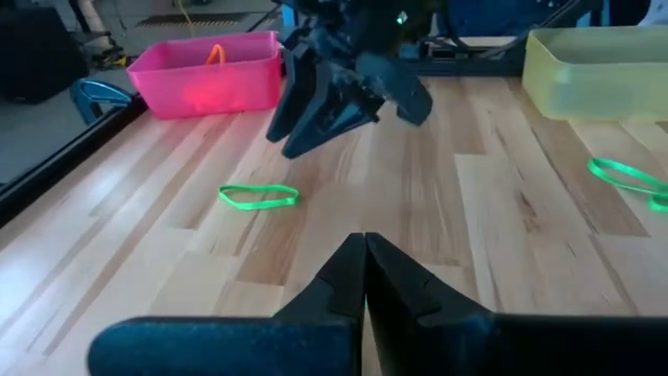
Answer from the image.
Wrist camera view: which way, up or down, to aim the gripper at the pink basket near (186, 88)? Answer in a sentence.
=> Camera frame says up.
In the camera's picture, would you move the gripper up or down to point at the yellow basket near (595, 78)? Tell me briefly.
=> Looks like up.
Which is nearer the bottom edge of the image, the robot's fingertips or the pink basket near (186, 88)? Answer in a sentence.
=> The robot's fingertips are closer to the bottom edge than the pink basket near (186, 88).
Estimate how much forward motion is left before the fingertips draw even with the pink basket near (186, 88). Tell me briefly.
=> About 33.5 cm along the axis.
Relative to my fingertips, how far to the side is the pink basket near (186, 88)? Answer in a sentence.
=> That's 19.6 cm to the left.
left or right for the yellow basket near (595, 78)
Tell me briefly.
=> Right, I think.
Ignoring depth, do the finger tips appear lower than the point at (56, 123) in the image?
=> Yes.
